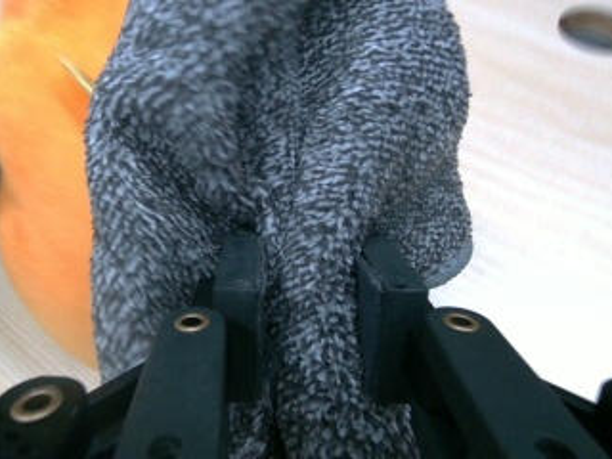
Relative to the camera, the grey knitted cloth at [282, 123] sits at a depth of 92 millimetres.
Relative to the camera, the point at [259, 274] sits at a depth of 76 millimetres.
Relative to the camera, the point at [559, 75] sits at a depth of 279 millimetres.
